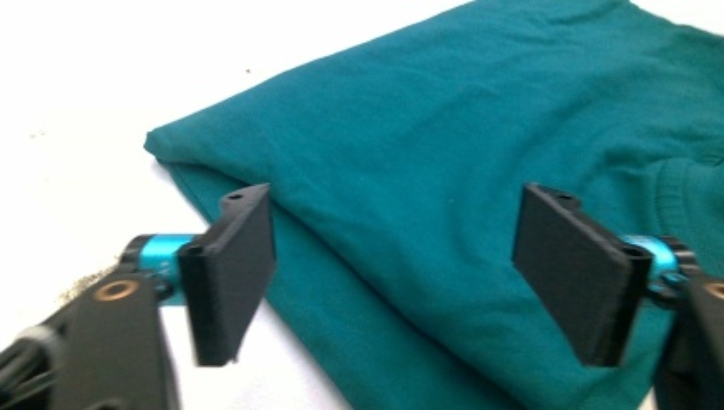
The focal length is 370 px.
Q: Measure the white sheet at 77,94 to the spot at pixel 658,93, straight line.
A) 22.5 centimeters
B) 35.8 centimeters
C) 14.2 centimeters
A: B
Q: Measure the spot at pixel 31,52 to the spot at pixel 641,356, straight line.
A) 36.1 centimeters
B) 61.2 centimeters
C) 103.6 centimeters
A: A
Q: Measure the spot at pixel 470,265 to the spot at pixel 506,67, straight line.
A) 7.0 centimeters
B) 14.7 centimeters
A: B
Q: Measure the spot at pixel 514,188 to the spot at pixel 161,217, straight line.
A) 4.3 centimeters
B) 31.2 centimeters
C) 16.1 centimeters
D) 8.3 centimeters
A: C
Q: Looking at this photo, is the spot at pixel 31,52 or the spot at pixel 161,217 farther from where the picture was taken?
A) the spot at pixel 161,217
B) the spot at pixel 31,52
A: B
